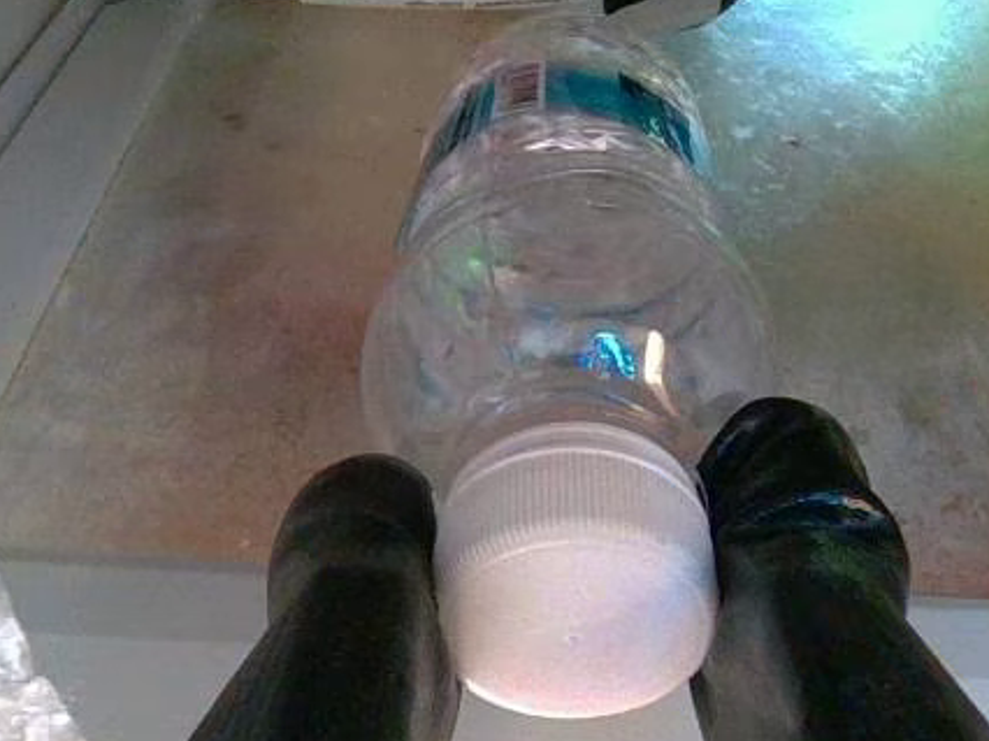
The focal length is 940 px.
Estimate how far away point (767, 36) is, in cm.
29.2
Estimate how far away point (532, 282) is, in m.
0.127
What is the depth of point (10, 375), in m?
0.186
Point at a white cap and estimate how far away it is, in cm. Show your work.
Location: (574, 535)
Edge pixels: (576, 423), (576, 716)
Span in the image = 716 − 423 = 293 px
Real span ≈ 2.9 cm
Depth = focal length × real span ÷ span in the image = 940 × 2.9 ÷ 293 = 9.3 cm
